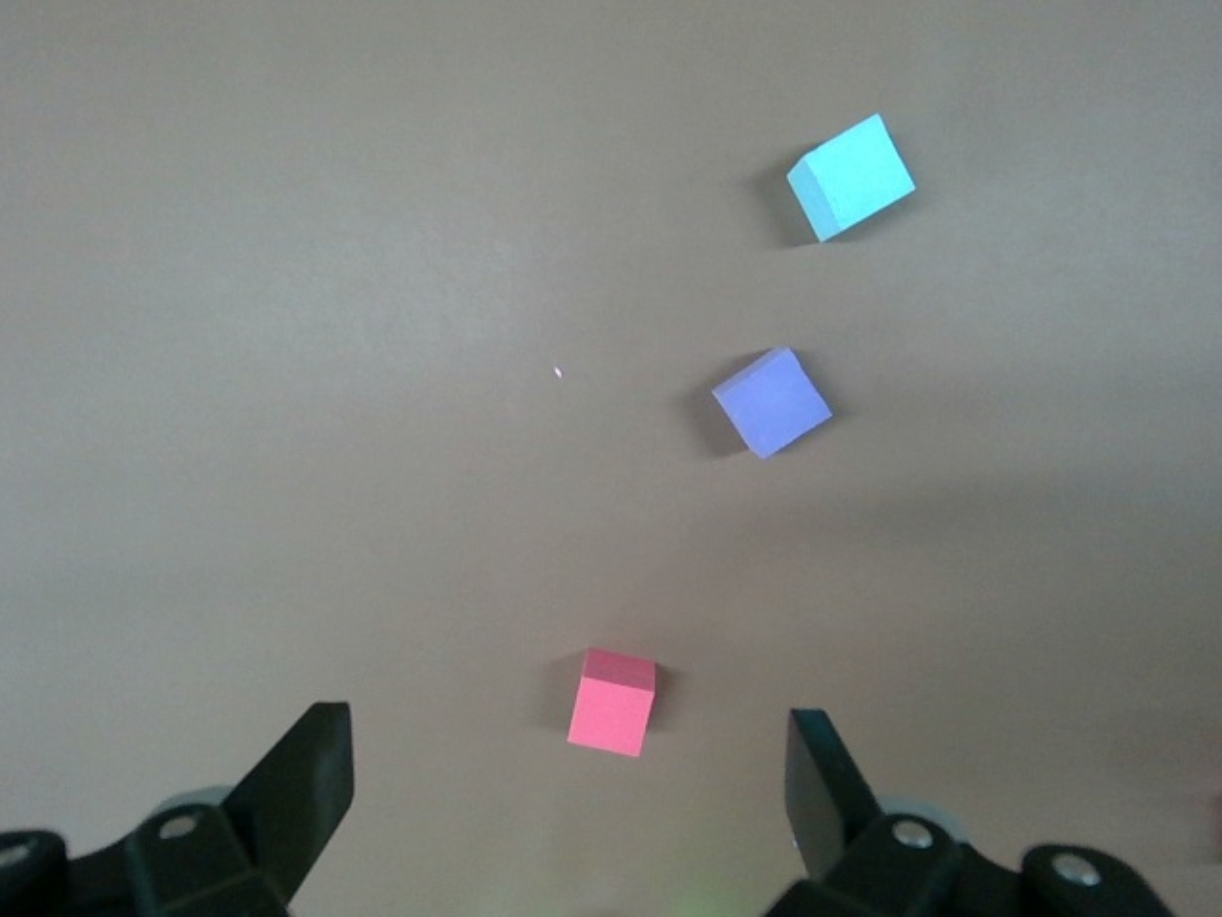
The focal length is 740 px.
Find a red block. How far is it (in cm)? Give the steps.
Location: (613, 705)
Edges: (603, 750), (624, 656)
Size in the image = sqrt((624 - 603)^2 + (750 - 656)^2) = 96 px
Real size: about 7.7 cm
Distance from the camera = focal length * real size / size in the image = 740 * 7.7 / 96 = 59.4 cm
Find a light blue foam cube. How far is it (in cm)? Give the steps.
Location: (850, 176)
Edges: (800, 205), (896, 151)
Size in the image = sqrt((896 - 800)^2 + (205 - 151)^2) = 110 px
Real size: about 7.8 cm
Distance from the camera = focal length * real size / size in the image = 740 * 7.8 / 110 = 52.5 cm
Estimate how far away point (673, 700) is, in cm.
66.0
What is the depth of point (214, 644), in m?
0.666
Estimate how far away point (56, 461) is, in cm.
64.1
